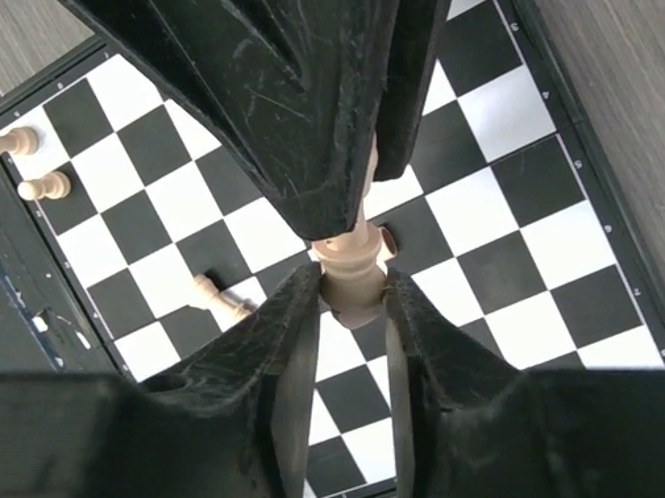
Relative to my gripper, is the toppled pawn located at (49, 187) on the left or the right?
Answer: Going by the photo, left.
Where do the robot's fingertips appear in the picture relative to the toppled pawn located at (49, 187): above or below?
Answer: The robot's fingertips appear below the toppled pawn located at (49, 187) in the picture.
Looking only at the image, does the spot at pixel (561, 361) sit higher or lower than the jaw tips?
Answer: The spot at pixel (561, 361) is lower in the image.
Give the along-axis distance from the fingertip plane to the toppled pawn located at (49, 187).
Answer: Around 13.7 centimeters to go.
